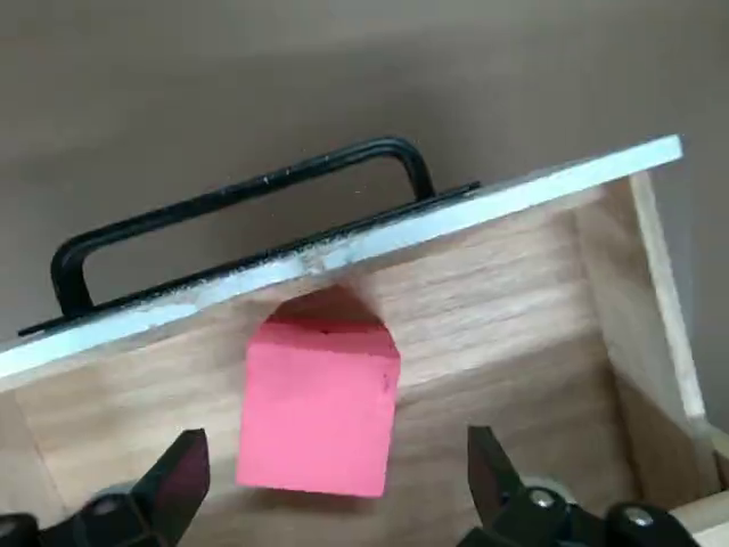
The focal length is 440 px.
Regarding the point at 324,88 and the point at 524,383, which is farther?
the point at 324,88

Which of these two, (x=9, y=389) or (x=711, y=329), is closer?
(x=9, y=389)

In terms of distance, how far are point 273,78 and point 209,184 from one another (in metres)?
0.090

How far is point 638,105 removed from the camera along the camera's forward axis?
33.6 centimetres

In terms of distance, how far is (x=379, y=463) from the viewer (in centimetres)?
17.6

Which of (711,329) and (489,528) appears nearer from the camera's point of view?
(489,528)

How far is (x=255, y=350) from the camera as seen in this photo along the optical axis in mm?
167

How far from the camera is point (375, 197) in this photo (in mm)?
335

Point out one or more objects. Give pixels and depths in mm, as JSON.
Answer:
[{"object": "red bag", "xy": [319, 388], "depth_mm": 170}]

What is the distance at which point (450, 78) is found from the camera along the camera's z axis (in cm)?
32.4

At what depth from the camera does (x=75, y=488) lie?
229 mm

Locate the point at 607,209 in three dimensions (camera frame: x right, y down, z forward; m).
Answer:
(0.107, -0.029, 0.193)

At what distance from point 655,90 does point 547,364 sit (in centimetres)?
24.9

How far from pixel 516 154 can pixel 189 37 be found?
0.828ft

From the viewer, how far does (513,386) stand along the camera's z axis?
0.233 metres

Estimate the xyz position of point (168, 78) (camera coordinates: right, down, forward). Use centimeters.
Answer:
(-14.1, -14.0, 31.1)

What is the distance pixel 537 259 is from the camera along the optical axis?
22.5cm

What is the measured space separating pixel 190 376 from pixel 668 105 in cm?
38.8
